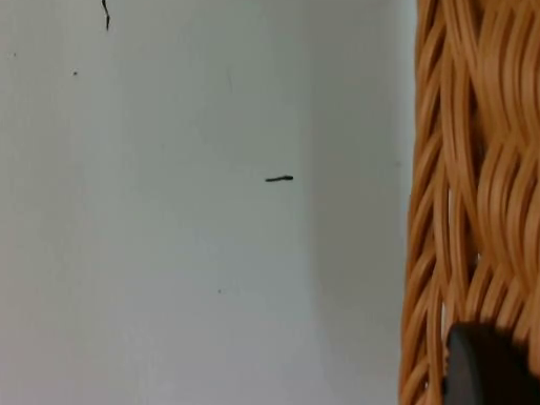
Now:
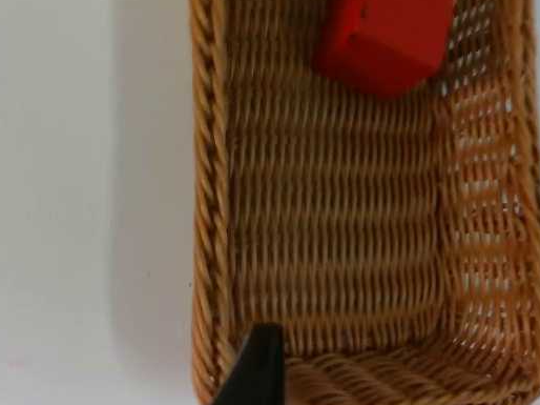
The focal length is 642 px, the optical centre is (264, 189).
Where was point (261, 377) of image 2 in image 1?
on the gripper
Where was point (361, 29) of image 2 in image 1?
out of view
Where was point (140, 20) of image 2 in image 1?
out of view
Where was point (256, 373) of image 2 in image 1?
on the gripper
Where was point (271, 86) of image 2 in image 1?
out of view
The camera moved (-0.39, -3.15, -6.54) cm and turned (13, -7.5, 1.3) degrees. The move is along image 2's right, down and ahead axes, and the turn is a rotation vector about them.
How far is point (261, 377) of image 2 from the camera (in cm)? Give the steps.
Same point in image 1: it moves with the camera, so can't triangulate
Depth ≈ 12.7 cm
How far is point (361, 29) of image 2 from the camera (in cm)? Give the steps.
Same point in image 1: out of view, so can't triangulate
Depth ≈ 29.9 cm
